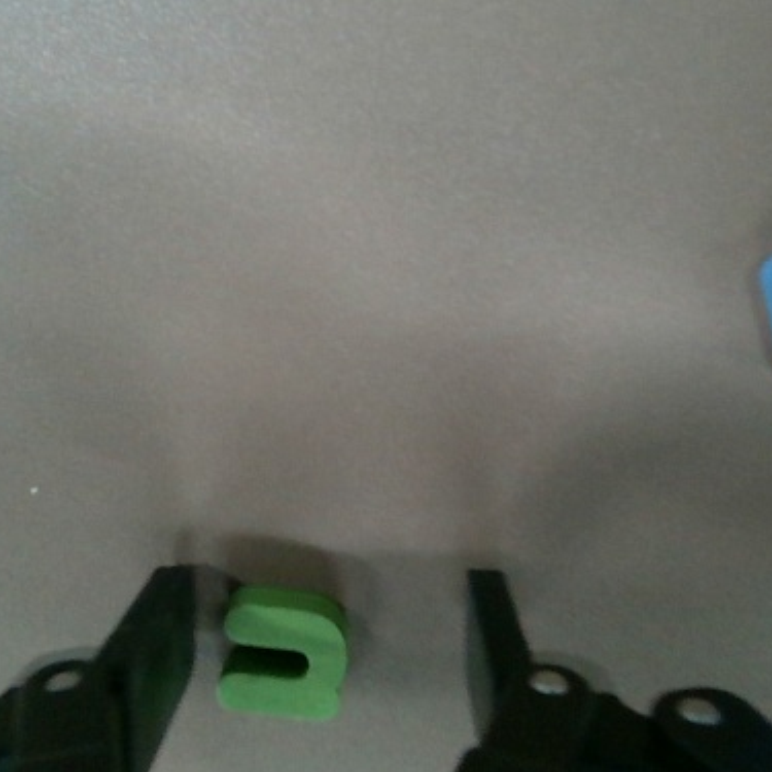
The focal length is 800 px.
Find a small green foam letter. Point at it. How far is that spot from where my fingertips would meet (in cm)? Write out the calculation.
Where the fingertips would meet: pixel (327, 637), depth ≈ 16.4 cm
Small green foam letter: pixel (285, 665), depth ≈ 15.5 cm
Ahead = object depth - fingertip depth = 15.5 - 16.4 = -0.9 cm
Right of the fingertips ≈ -0.8 cm
Down from the fingertips ≈ 0.2 cm
Total distance = sqrt(ahead^2 + right^2 + down^2) = sqrt((-0.9)^2 + (-0.8)^2 + 0.2^2) = 1.2 cm
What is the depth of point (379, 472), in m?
0.153
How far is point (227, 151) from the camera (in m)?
0.141
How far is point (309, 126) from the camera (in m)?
0.141
